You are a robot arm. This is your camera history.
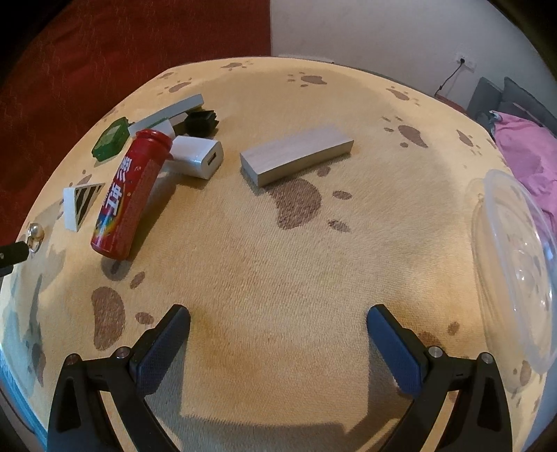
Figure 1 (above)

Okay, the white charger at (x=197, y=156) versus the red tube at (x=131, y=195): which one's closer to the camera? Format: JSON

{"answer": "red tube"}

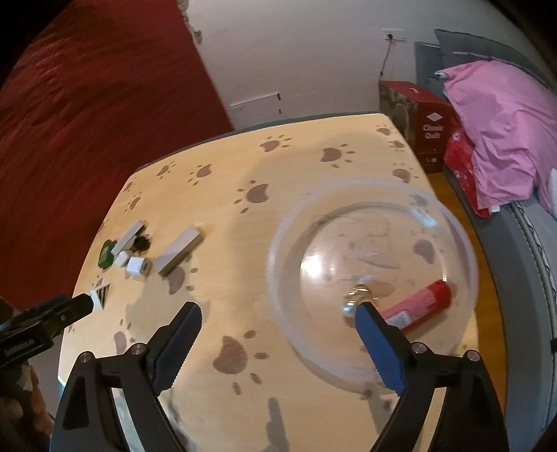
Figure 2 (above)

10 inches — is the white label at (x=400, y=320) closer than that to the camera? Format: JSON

{"answer": true}

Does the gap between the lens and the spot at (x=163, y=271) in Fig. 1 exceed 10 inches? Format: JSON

{"answer": false}

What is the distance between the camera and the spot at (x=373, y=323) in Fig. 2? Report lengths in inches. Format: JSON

{"answer_in": 3.5}

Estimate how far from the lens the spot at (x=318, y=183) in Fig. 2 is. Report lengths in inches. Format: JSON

{"answer_in": 12.1}

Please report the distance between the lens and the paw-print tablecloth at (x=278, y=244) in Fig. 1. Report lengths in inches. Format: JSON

{"answer_in": 5.1}

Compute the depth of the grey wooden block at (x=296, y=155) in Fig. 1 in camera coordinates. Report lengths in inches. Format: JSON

{"answer_in": 5.7}

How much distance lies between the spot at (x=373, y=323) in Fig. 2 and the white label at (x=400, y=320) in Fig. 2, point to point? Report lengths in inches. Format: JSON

{"answer_in": 3.7}

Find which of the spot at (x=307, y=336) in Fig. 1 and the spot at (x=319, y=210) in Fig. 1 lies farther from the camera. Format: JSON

{"answer": "spot at (x=319, y=210) in Fig. 1"}

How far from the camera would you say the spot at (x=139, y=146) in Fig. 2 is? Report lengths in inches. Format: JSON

{"answer_in": 24.8}

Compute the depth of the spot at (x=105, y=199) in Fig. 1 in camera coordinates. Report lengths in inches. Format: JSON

{"answer_in": 4.1}

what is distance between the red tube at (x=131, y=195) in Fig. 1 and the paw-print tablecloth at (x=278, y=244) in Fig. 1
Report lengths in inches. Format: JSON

{"answer_in": 3.9}

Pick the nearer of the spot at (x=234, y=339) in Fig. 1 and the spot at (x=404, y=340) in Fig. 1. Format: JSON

{"answer": "spot at (x=404, y=340) in Fig. 1"}

